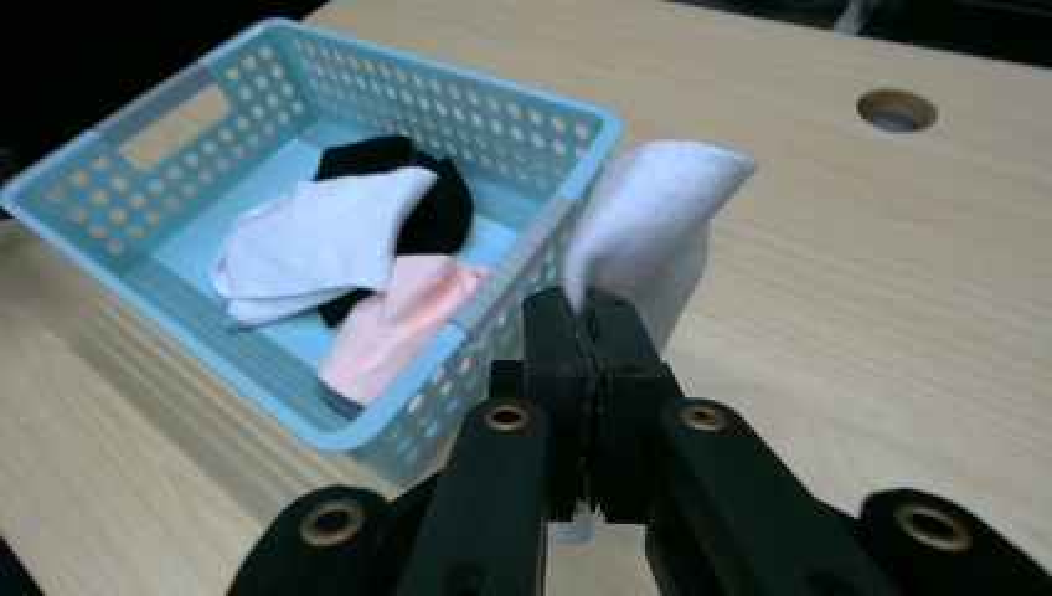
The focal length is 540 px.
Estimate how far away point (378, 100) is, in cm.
37.8
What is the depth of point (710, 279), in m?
0.311
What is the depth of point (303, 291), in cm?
31.3
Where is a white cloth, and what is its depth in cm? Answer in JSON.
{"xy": [308, 247], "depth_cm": 31.8}
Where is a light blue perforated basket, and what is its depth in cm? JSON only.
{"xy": [316, 90], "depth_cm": 41.7}
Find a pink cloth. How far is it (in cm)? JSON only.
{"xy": [393, 321], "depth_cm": 29.3}
